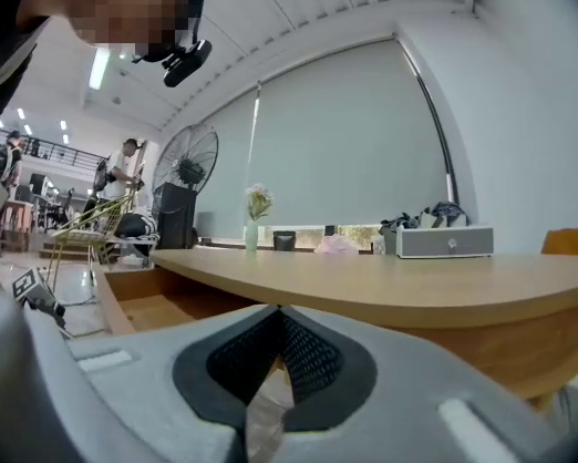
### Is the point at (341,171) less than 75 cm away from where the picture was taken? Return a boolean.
False

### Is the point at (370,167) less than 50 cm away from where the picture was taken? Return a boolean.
False

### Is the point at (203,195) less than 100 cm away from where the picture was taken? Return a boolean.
False

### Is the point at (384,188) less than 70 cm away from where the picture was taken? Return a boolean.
False

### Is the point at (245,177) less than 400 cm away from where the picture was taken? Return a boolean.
True

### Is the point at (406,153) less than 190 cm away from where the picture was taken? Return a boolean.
True

